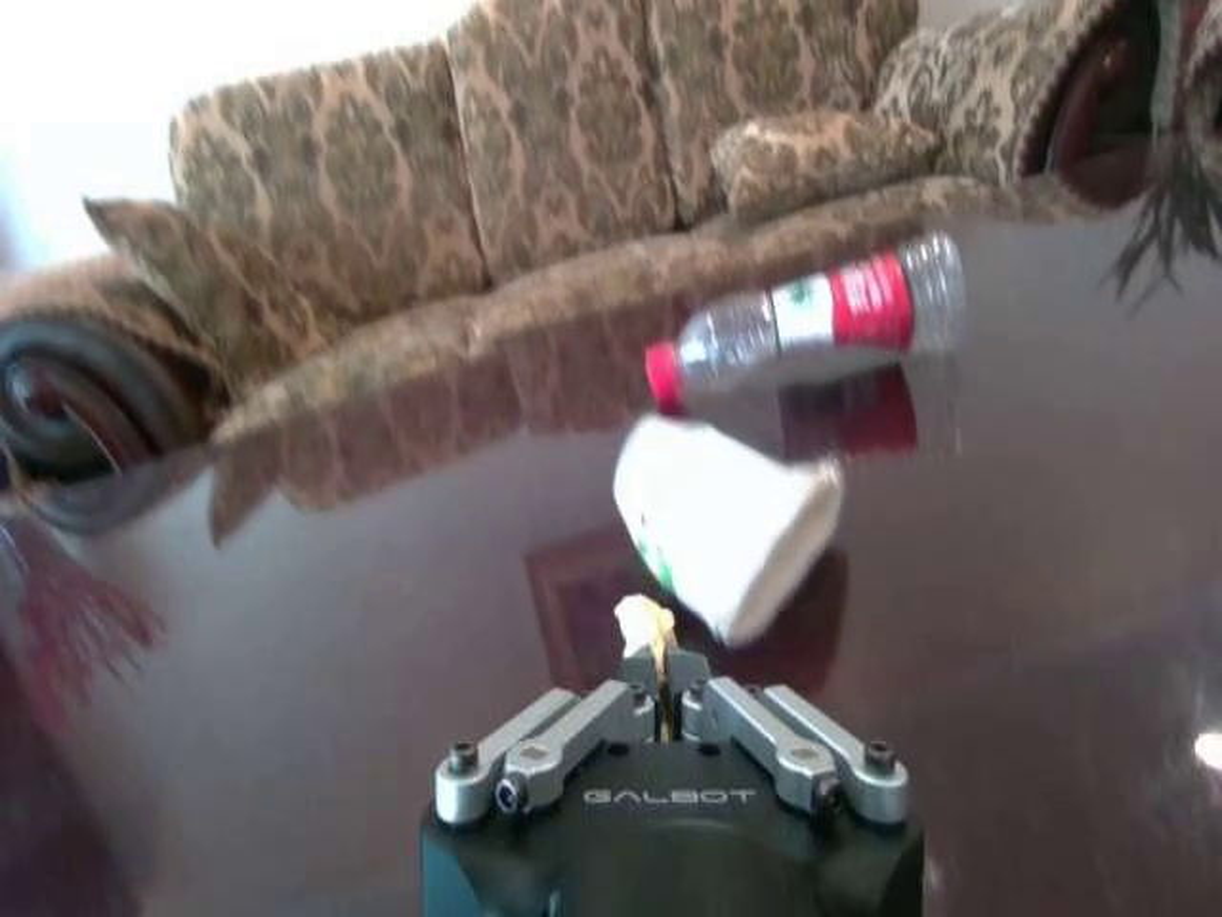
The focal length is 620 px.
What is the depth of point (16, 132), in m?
1.77
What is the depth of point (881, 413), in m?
0.39
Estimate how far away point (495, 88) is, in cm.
161.4
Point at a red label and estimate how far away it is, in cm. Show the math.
Location: (871, 300)
Edges: (833, 306), (911, 300)
Apparent size = √((911 − 833)² + (306 − 300)²) = 78 px
Real size ≈ 5.2 cm
Distance = focal length × real size / apparent size = 620 × 5.2 / 78 = 41.3 cm
